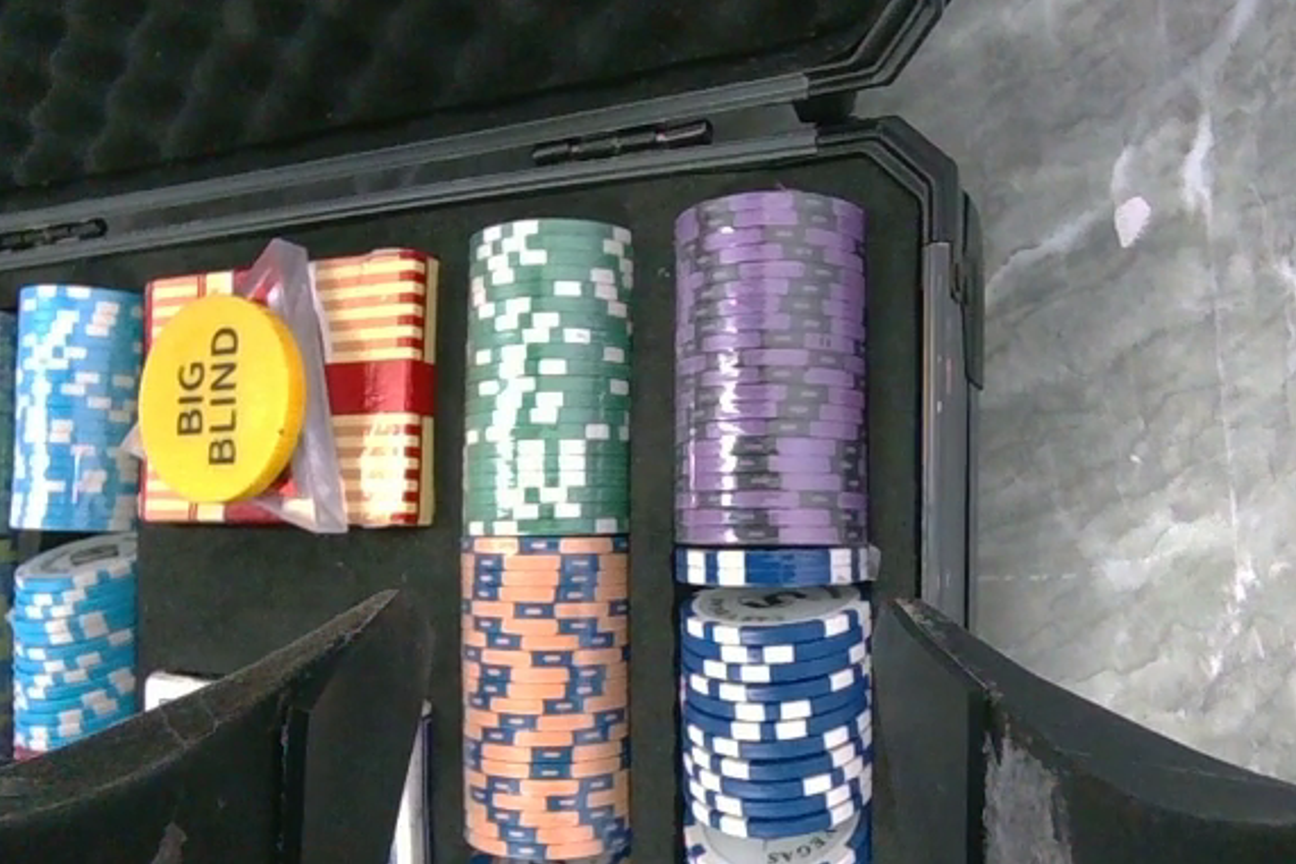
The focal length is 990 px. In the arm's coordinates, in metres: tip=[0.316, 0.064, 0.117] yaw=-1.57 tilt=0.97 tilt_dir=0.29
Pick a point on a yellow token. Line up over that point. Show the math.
Yellow token: at (225, 386)
Where the gripper would land: (753, 601)
Offset right in the image ≈ -0.125 m
Offset up in the image ≈ 0.047 m
Image right, in the arm's axes = (cos(yaw), sin(yaw)) = (cos(-1.57), sin(-1.57)) = (0.001, -1.000)
Image up, in the arm's axes = (-sin(yaw), cos(yaw)) = (1.000, 0.001)
Move = offset right × image right + offset up × image up = -0.125 × (0.001, -1.000) + 0.047 × (1.000, 0.001) = (0.047, 0.125) m
New position = tip + move = (0.316, 0.064) + (0.047, 0.125) = (0.363, 0.189) m
Distance to move = √(0.047² + 0.125²) = 0.134 m
Lined up to begin with (within 0.02 m)? 0.134 ≥ 0.02, so no
